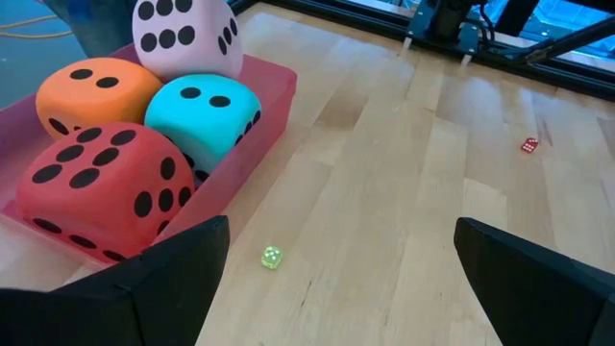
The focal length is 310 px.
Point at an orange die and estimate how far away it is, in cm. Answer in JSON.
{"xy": [99, 91], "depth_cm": 24.9}
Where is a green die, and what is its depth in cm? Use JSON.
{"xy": [272, 255], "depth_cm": 26.2}
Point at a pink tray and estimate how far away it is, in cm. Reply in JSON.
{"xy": [267, 78], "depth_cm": 33.3}
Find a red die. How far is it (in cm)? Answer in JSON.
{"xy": [106, 187], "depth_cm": 18.3}
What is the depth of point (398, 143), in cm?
37.3
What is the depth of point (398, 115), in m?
0.408
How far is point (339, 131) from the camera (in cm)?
37.6
